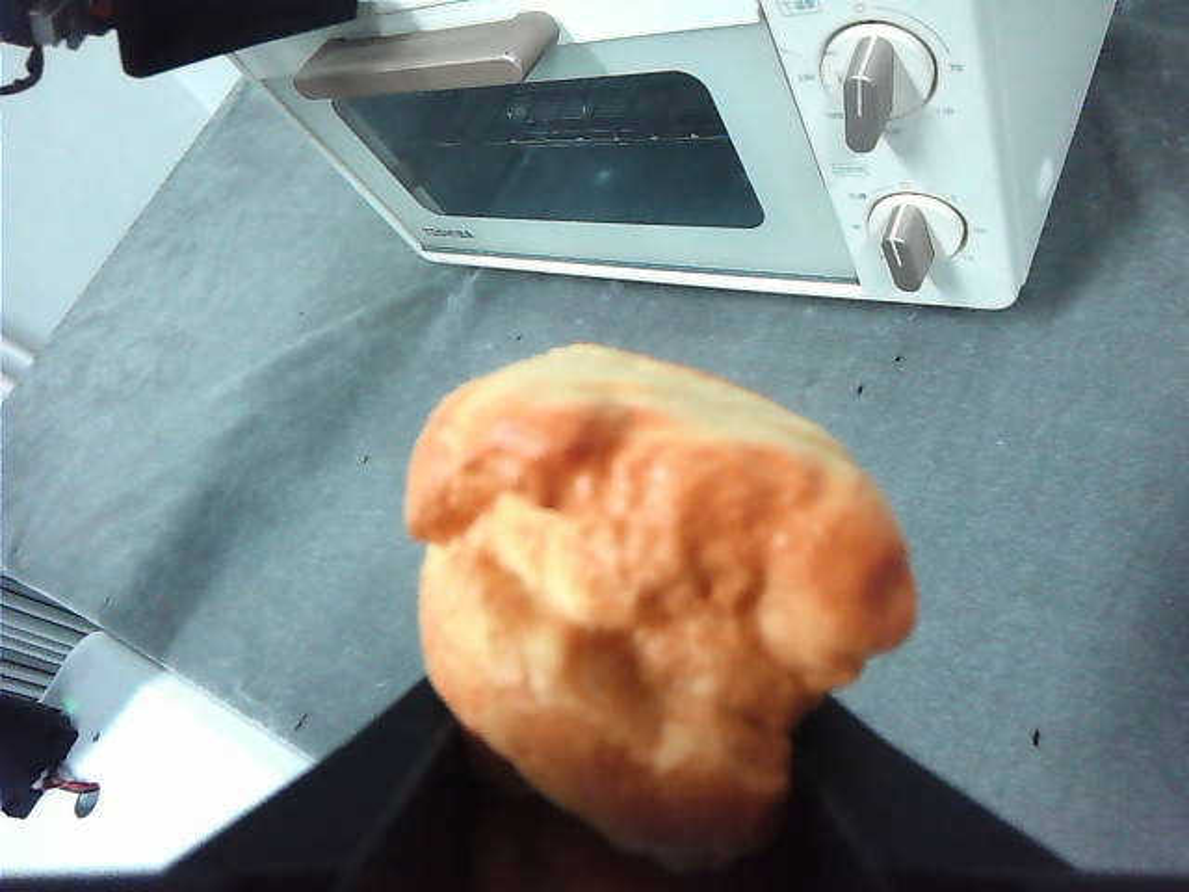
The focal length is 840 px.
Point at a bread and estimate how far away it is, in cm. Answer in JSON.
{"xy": [649, 586], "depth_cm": 7.6}
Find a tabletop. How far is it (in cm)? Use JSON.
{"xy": [277, 393], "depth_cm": 59.9}
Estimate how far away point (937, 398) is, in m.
0.371
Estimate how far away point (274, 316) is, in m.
0.651
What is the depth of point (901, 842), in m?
0.069
